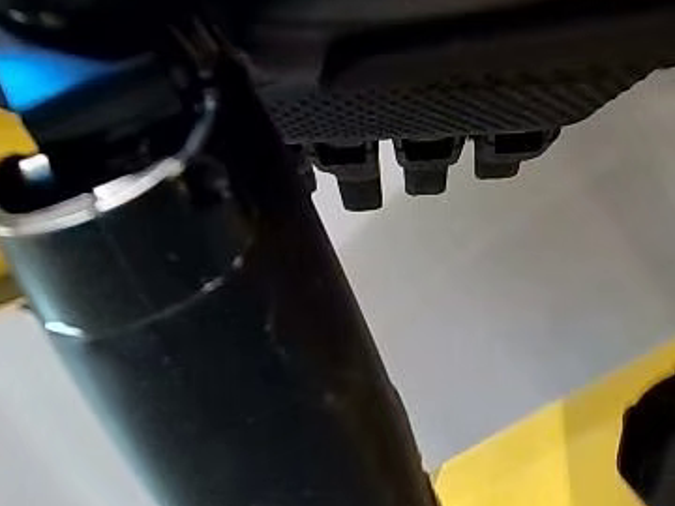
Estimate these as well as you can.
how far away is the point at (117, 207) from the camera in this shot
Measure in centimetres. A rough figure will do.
Roughly 5 centimetres
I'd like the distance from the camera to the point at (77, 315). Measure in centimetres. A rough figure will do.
Roughly 5 centimetres
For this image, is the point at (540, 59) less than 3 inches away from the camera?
Yep
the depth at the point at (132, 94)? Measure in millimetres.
Roughly 54 millimetres
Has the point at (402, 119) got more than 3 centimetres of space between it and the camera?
Yep
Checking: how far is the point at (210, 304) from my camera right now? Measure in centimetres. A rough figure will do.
Roughly 5 centimetres
